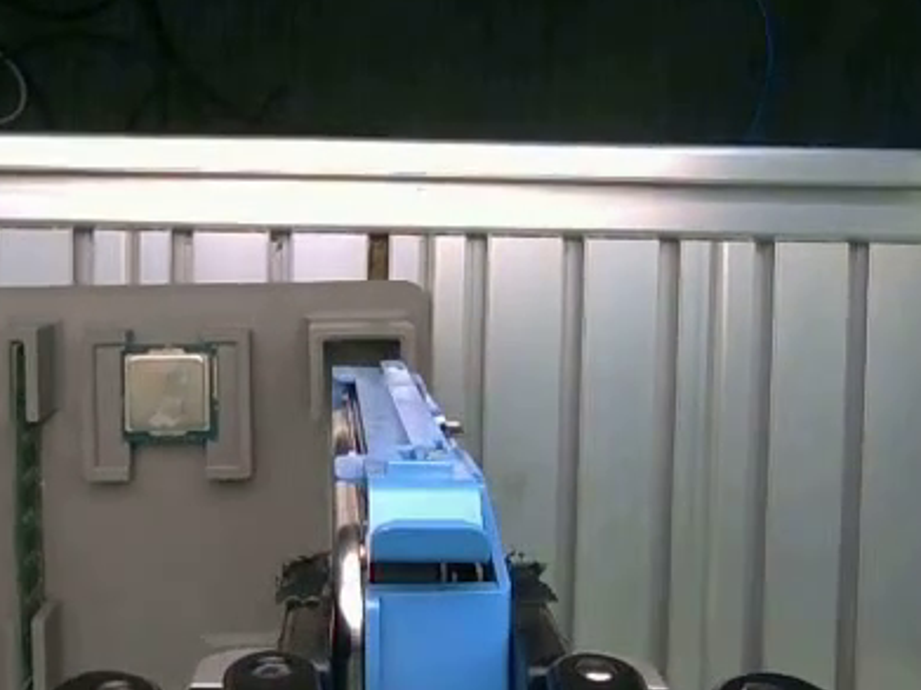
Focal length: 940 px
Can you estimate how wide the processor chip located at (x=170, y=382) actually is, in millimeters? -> 34 millimeters.
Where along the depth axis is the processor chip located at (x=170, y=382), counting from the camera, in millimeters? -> 357 millimeters.
